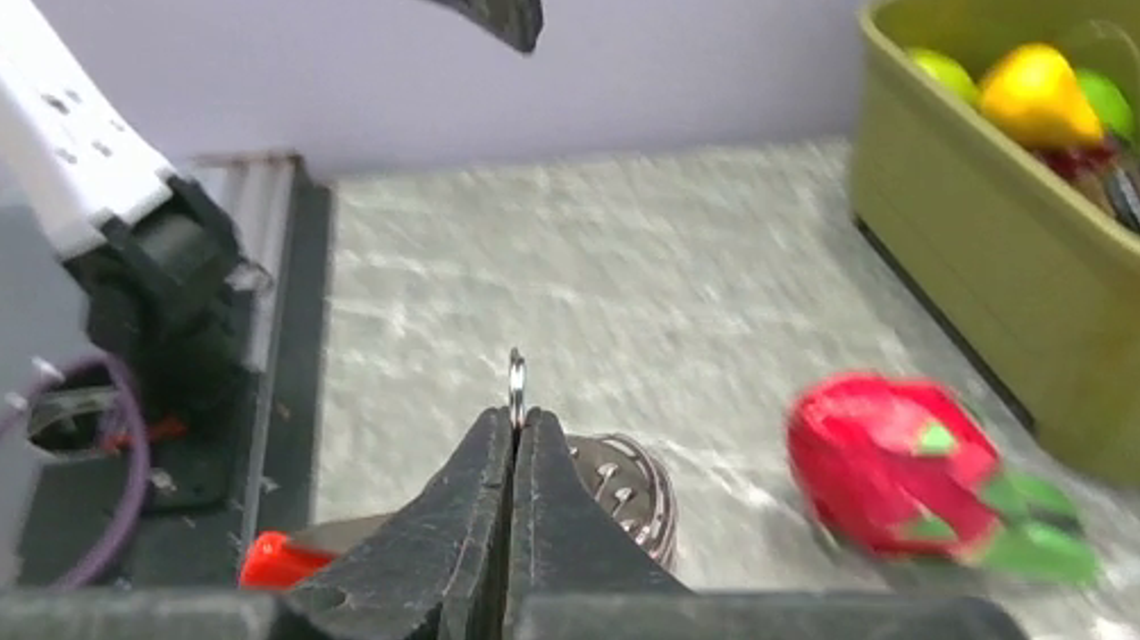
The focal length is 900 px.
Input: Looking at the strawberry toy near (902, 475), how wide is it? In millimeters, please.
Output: 82 mm
